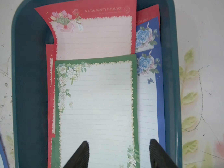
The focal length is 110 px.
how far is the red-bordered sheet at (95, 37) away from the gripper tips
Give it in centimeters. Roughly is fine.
18 cm.
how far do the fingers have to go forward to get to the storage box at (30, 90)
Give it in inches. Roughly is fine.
4 in.
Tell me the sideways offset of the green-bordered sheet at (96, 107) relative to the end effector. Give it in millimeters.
43 mm left.
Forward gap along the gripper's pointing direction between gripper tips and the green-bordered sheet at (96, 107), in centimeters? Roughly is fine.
11 cm.
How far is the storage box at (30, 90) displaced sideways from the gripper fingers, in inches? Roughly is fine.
6 in left.
